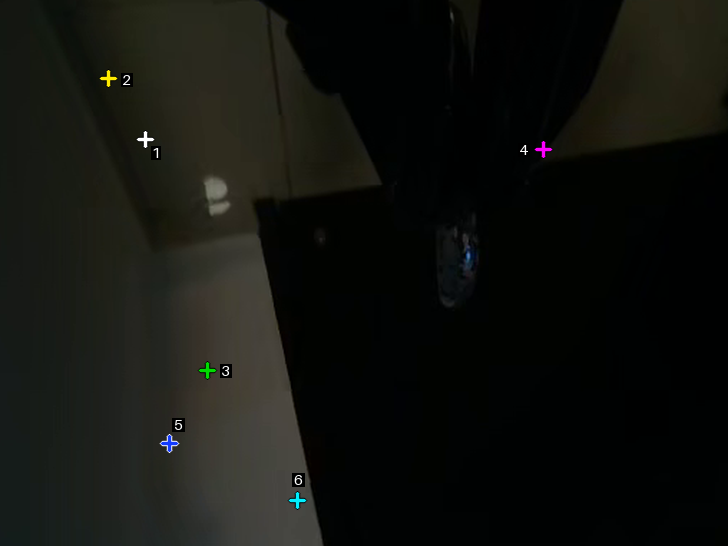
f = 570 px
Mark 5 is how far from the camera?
Approximately 30.5 inches.
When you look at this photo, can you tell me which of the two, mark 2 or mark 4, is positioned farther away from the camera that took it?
Mark 2, I'd say.
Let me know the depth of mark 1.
Somewhere near 34.3 inches.
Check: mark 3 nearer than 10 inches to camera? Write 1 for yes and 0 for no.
0
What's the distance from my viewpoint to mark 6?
That's 29.1 inches.
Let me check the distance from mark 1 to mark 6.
roughly 22.4 inches
